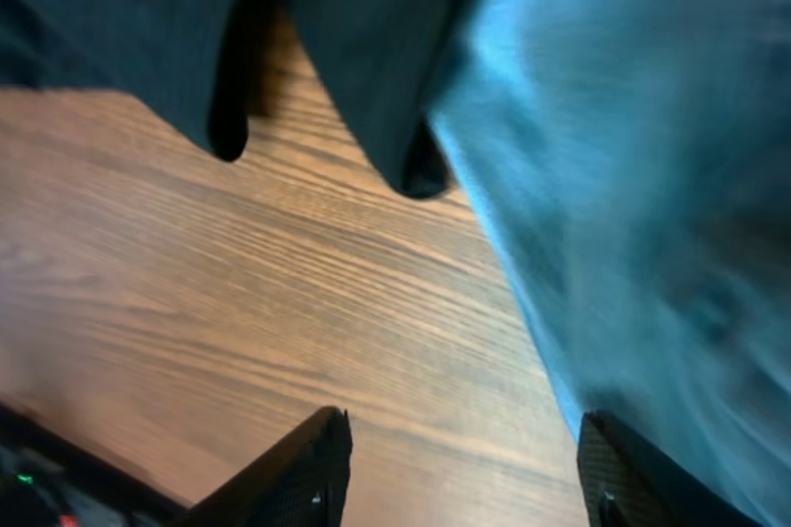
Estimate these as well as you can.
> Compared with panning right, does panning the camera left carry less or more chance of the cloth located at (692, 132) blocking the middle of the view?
Less
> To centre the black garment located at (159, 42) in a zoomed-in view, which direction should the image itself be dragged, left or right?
Right
